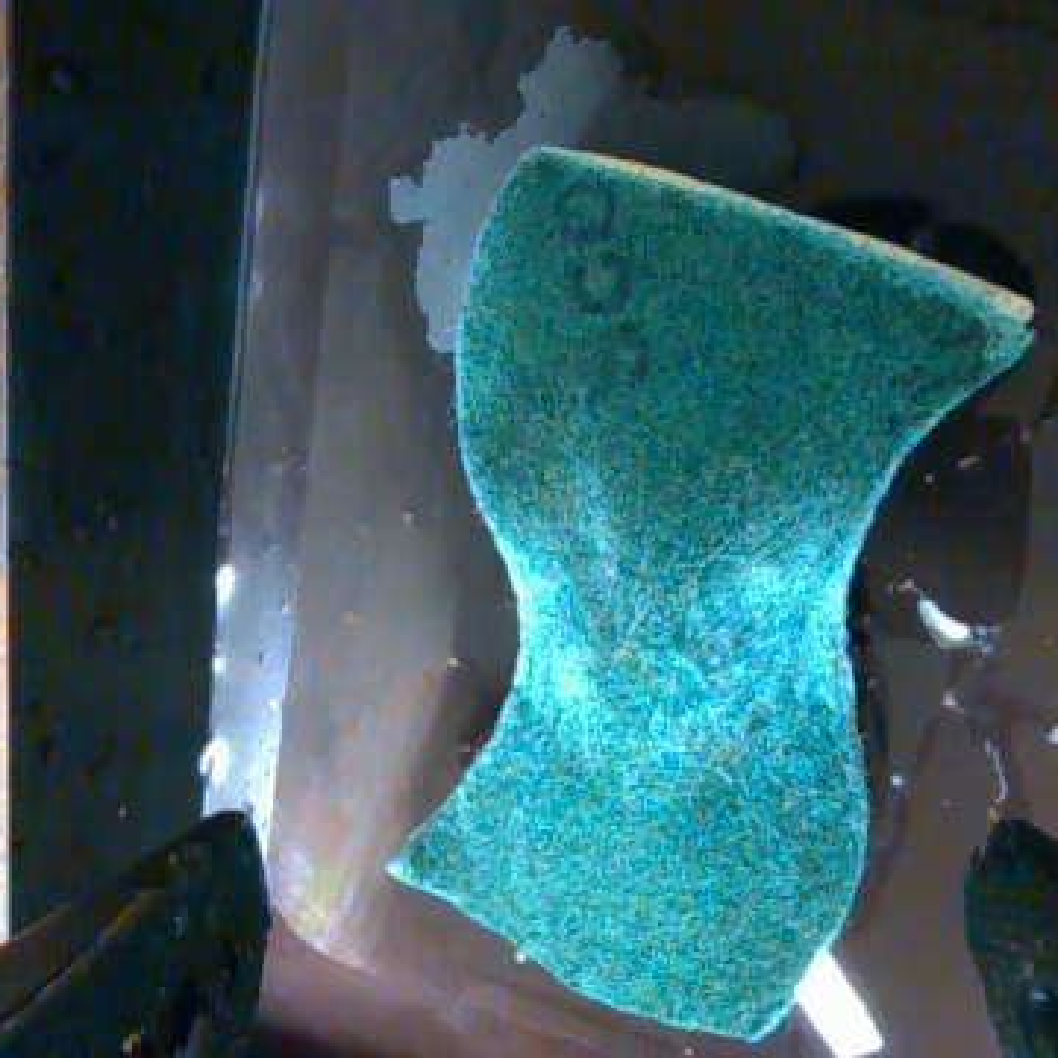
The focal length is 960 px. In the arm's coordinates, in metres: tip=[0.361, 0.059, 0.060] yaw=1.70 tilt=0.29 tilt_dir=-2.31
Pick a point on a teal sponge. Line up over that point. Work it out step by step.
Teal sponge: at (683, 559)
Going straight down, the gripper lands at: (664, 712)
Error right in the image ≈ 0.002 m
Error up in the image ≈ 0.023 m
Image right, in the arm's axes = (cos(yaw), sin(yaw)) = (cos(1.70), sin(1.70)) = (-0.129, 0.992)
Image up, in the arm's axes = (-sin(yaw), cos(yaw)) = (-0.992, -0.129)
Move = error right × image right + error up × image up = 0.002 × (-0.129, 0.992) + 0.023 × (-0.992, -0.129) = (-0.023, -0.001) m
Goal = tip + move = (0.361, 0.059) + (-0.023, -0.001) = (0.338, 0.058) m
Length of the move = √((-0.023)² + (-0.001)²) = 0.023 m
Lined up already (within 0.02 m)? 0.023 ≥ 0.02, so no
